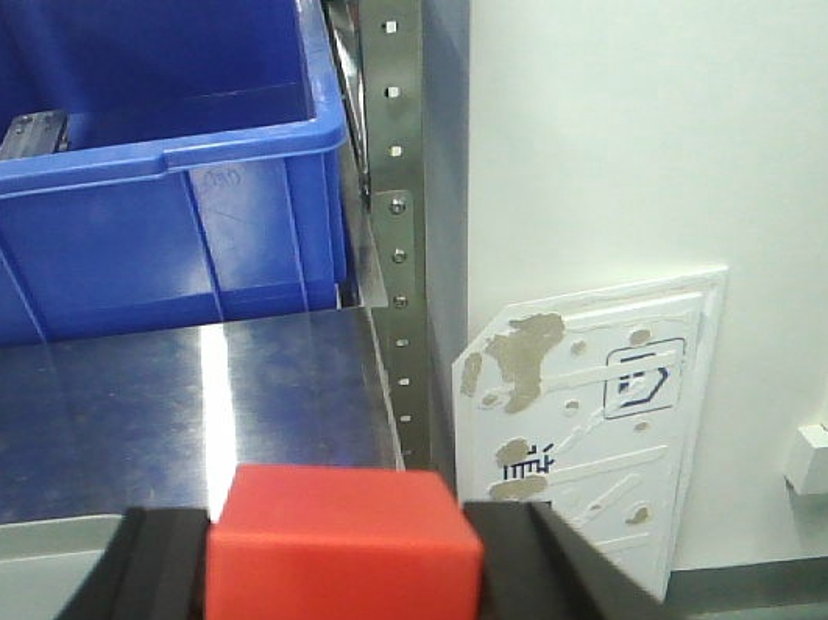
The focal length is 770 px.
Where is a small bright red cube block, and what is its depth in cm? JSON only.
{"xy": [342, 600], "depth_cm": 8.9}
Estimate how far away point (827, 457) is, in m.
1.009
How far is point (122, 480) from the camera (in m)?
0.439
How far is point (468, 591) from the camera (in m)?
0.098
